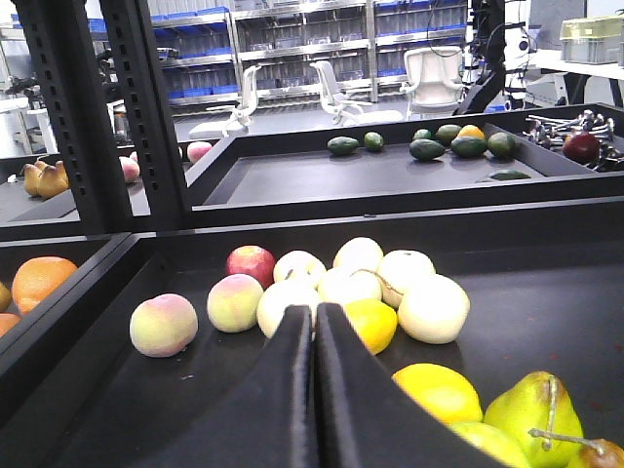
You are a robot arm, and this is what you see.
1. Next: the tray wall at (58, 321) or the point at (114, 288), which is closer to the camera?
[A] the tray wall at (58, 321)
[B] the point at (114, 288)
A
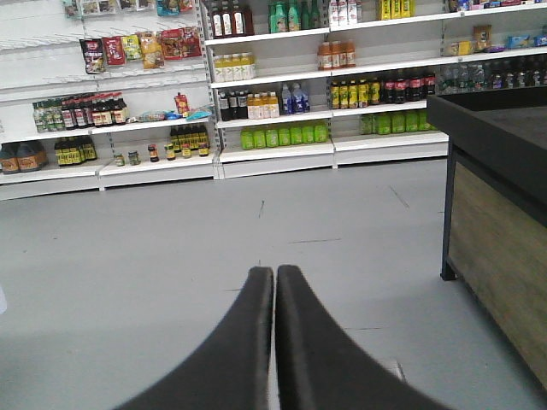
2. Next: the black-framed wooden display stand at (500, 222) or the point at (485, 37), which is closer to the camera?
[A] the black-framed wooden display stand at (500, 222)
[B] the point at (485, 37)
A
